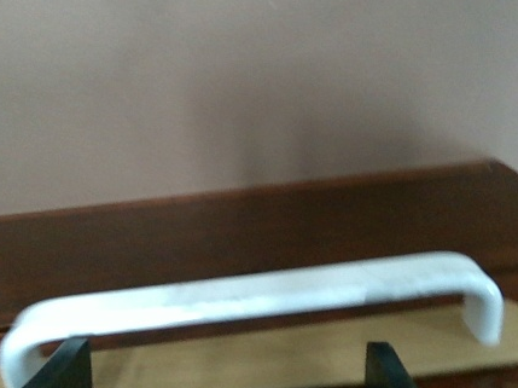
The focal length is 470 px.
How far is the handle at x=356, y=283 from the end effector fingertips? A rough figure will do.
Around 6 cm to the handle at x=356, y=283.

